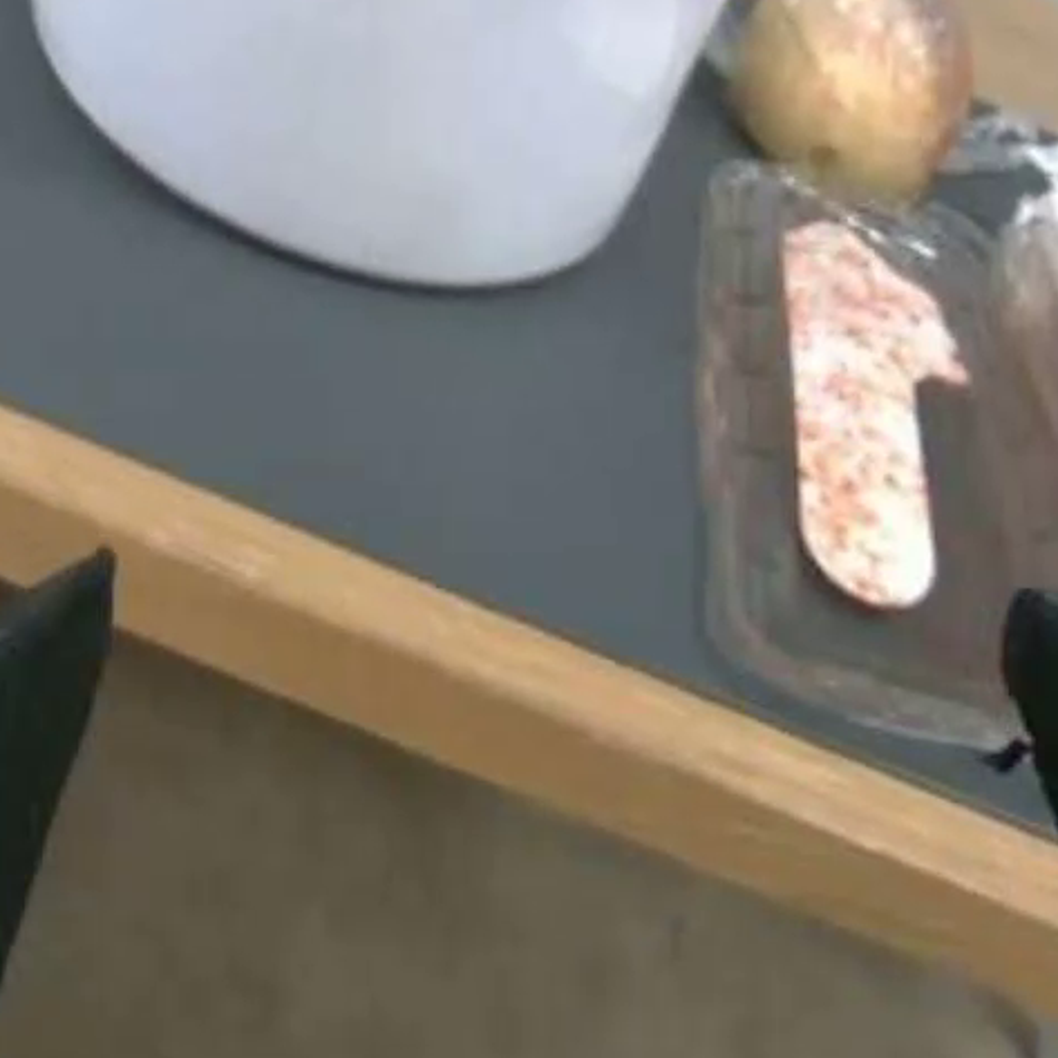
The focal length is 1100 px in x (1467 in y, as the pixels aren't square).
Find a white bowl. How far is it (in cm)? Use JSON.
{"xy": [383, 48], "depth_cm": 24.1}
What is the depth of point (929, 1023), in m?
1.229
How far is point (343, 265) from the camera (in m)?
0.282
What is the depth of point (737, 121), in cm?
42.9
